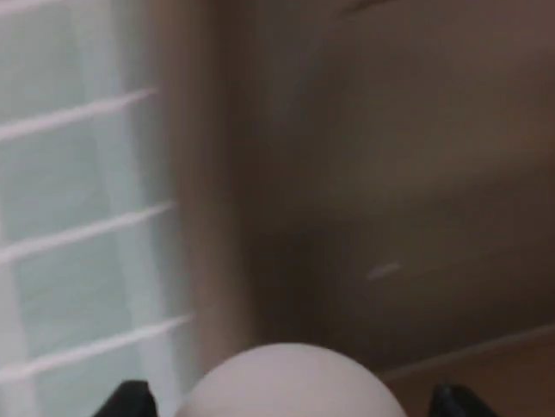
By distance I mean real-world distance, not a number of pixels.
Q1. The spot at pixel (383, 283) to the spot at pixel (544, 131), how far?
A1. 7.8 centimeters

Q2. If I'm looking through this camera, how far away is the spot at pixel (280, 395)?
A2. 10.8 centimeters

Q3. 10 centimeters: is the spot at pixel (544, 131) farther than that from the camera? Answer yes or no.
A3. Yes

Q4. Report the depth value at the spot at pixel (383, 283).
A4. 26.9 centimeters

